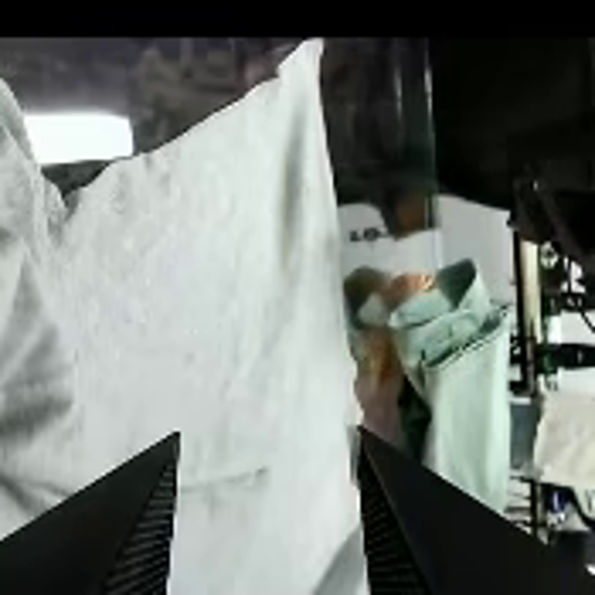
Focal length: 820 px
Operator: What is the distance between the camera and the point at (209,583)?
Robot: It's 493 millimeters away.
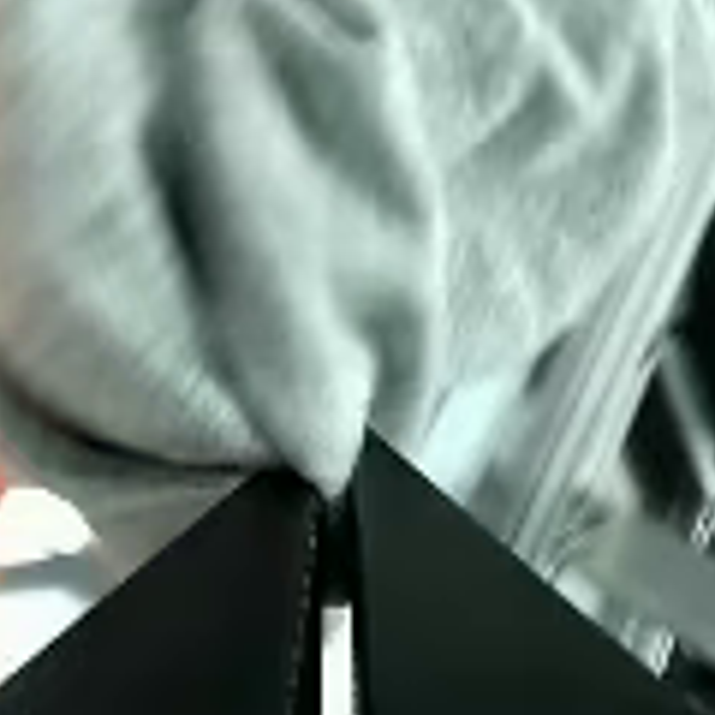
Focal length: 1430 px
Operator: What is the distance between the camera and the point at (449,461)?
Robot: It's 568 millimeters away.
